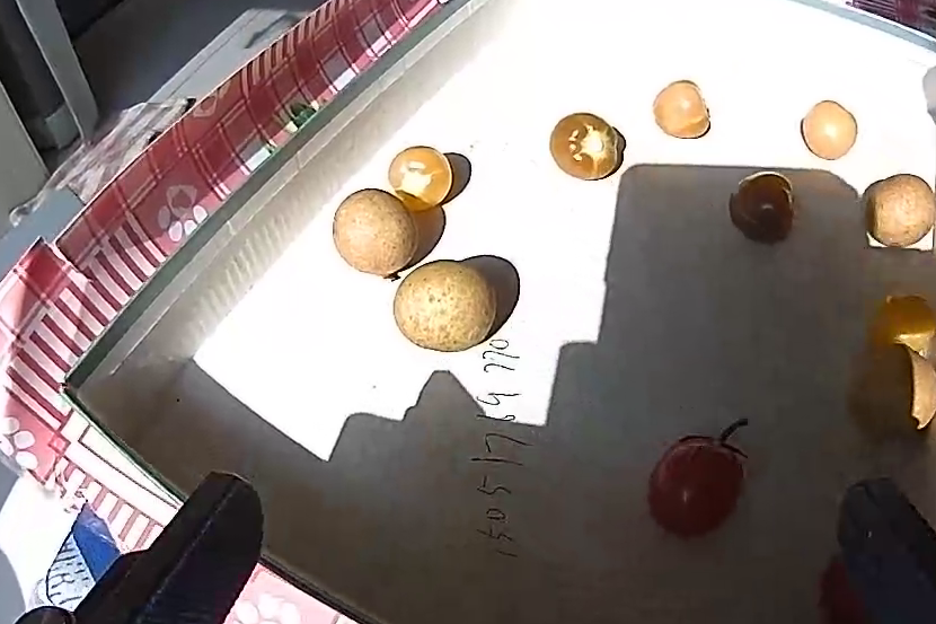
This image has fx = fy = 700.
The white tray at (x=261, y=360): which way does the green-brown round fruit at (x=442, y=298) have to move to get there, right or left?
Left.
Does the green-brown round fruit at (x=442, y=298) measure under 1 centimetre across? Reply YES or NO.
NO.
